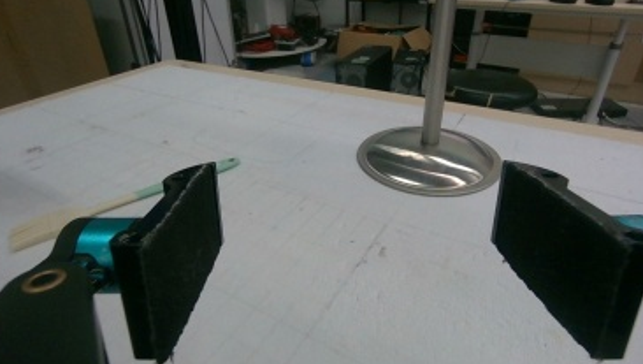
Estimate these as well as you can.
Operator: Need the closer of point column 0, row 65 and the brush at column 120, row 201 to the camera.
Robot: brush at column 120, row 201
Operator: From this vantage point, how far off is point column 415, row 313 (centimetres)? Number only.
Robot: 24.1
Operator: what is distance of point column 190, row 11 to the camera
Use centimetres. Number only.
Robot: 151.4
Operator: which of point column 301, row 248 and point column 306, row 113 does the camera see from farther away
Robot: point column 306, row 113
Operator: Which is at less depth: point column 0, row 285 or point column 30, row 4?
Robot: point column 0, row 285
